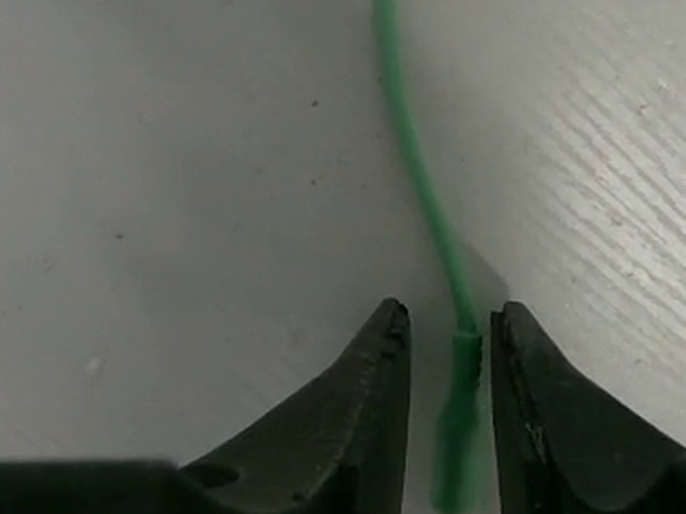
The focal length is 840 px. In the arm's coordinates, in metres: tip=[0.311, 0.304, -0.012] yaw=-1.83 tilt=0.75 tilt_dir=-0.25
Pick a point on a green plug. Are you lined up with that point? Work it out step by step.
Green plug: pixel (457, 419)
Going straight down, the gripper lands at: (449, 319)
Error right in the image ≈ 0.001 m
Error up in the image ≈ -0.018 m
Image right, in the arm's axes = (cos(yaw), sin(yaw)) = (cos(-1.83), sin(-1.83)) = (-0.256, -0.967)
Image up, in the arm's axes = (-sin(yaw), cos(yaw)) = (0.967, -0.256)
Move = error right × image right + error up × image up = 0.001 × (-0.256, -0.967) + (-0.018) × (0.967, -0.256) = (-0.018, 0.004) m
New position = tip + move = (0.311, 0.304) + (-0.018, 0.004) = (0.293, 0.308) m
Distance to move = √((-0.018)² + 0.004²) = 0.018 m
Lined up (within 0.02 m)? 0.018 < 0.02, so yes
